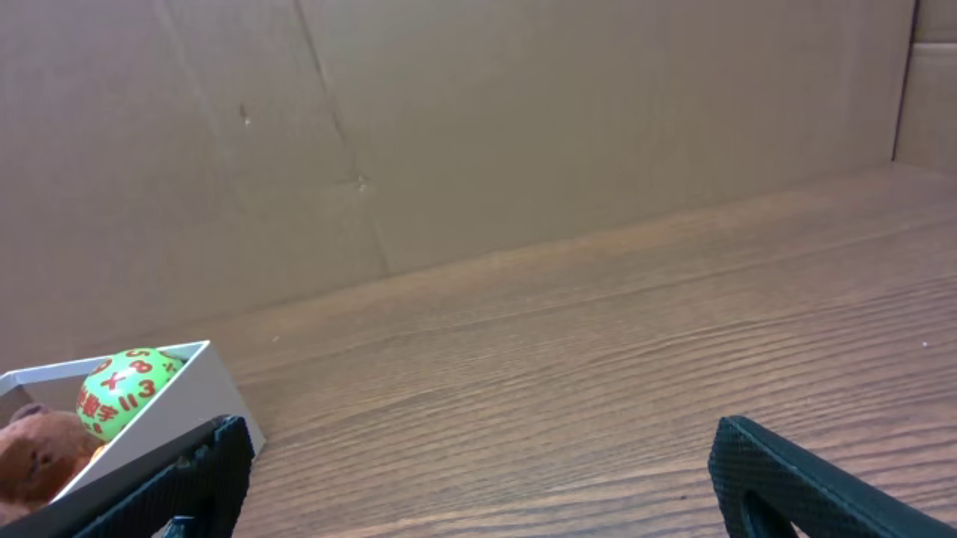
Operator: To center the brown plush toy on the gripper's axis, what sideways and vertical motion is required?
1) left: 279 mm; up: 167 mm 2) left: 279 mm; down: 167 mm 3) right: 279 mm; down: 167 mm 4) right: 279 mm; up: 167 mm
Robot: 2
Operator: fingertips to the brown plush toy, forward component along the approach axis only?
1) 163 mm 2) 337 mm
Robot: 1
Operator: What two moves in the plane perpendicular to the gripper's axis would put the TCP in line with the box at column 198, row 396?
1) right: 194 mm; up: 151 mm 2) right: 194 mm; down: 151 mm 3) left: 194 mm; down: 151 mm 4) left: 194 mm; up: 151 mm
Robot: 3
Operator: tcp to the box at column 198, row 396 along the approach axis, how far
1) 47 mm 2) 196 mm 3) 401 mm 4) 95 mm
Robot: 2
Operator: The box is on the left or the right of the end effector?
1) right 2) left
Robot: 2
